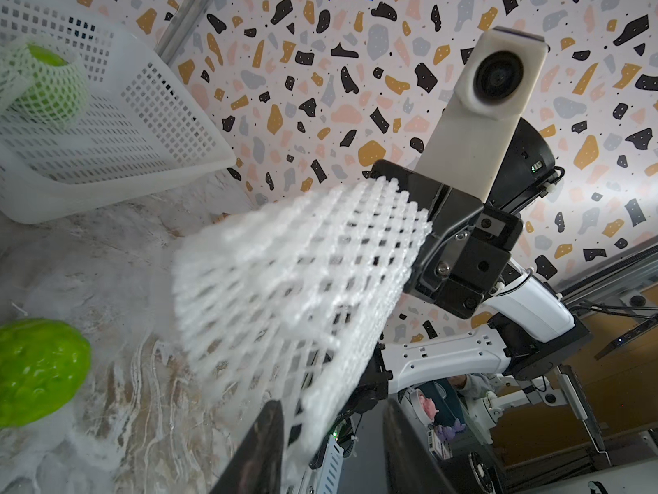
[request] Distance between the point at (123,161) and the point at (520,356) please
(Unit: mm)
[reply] Approximately 676 mm.
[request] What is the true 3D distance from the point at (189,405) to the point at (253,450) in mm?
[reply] approx 325 mm
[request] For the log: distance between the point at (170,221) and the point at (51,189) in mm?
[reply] approx 225 mm
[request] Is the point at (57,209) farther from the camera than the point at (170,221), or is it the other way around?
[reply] the point at (170,221)
